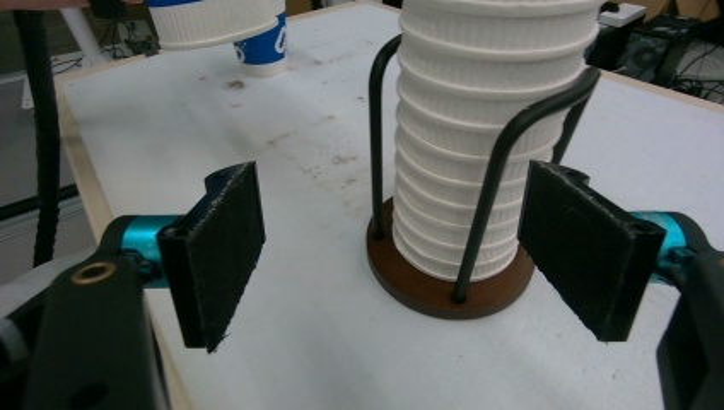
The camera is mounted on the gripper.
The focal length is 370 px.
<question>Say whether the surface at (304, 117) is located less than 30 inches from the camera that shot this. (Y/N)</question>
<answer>Y</answer>
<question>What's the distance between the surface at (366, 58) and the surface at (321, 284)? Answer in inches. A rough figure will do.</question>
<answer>14 inches</answer>
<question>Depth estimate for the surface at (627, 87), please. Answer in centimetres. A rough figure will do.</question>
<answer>41 centimetres</answer>
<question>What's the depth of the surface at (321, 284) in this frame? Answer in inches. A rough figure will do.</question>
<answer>9 inches</answer>
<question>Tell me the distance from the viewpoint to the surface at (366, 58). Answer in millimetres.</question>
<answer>493 millimetres</answer>
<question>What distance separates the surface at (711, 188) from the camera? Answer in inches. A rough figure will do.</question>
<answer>11 inches</answer>
